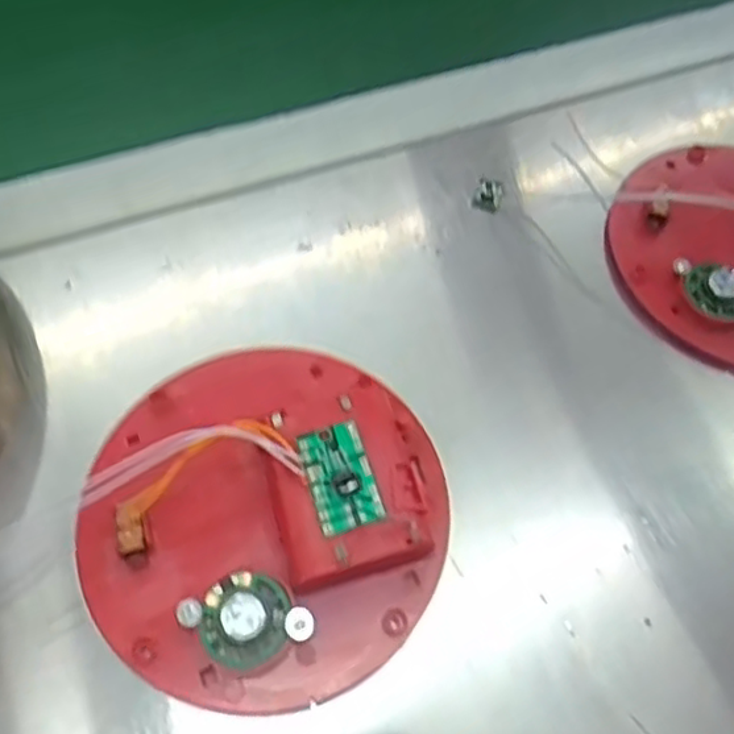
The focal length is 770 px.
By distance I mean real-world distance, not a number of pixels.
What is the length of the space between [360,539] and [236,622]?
1.76 inches

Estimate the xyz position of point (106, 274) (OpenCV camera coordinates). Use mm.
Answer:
(-108, -38, 320)

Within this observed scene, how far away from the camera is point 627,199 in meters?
0.340

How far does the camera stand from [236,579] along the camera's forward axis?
252 millimetres

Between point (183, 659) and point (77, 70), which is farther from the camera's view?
point (77, 70)

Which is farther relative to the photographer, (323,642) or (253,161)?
(253,161)

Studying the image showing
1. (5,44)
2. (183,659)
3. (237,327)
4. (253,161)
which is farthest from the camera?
(5,44)

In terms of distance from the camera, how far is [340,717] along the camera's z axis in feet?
1.623

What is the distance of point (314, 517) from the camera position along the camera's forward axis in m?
0.251

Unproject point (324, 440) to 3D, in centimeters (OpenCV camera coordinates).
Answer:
(-1.4, 2.5, 26.3)

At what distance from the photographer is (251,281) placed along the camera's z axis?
32.1 cm

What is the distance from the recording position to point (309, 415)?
0.887 ft

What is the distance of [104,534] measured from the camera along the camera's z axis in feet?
0.845

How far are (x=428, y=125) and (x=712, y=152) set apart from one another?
139 mm

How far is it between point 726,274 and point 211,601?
0.238m

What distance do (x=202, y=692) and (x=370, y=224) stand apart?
0.643 ft

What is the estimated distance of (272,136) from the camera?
0.364 m

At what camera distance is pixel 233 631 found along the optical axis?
24.0 cm

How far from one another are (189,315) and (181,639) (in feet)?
0.408

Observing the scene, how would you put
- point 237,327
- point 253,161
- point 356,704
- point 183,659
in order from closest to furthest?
point 183,659, point 237,327, point 253,161, point 356,704

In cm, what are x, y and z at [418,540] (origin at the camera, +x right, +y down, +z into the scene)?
(1.7, 5.5, 25.0)

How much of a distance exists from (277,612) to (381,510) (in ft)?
0.147

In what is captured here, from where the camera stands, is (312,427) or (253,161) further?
(253,161)
